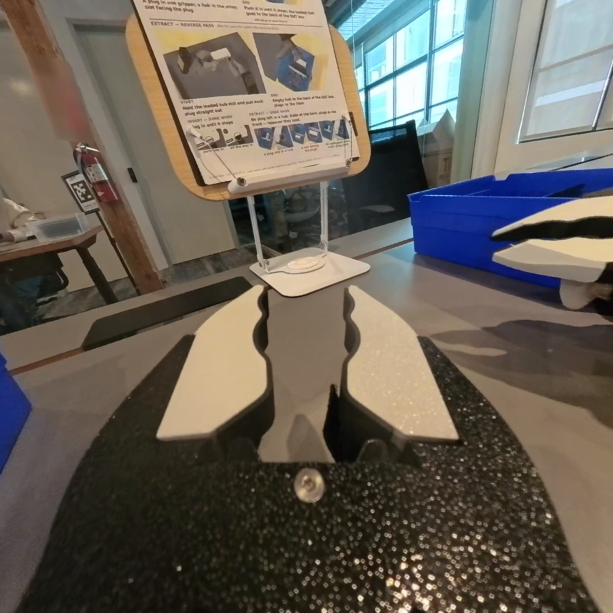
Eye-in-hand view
Comparing the spot at pixel <304, 351> with the spot at pixel <371, 72>, the object at greater depth is the spot at pixel <371, 72>.
The distance of the instruction board at <248, 99> from the grey table at <464, 318> is about 0.415 metres.
In camera coordinates, the spot at pixel <451, 35> has a depth of 3.471 metres.
The camera sees the black strip at <166, 308> at a depth of 0.430 metres.
Between the spot at pixel <128, 434> and the instruction board at <248, 99>, the more distant from the lens is the instruction board at <248, 99>.
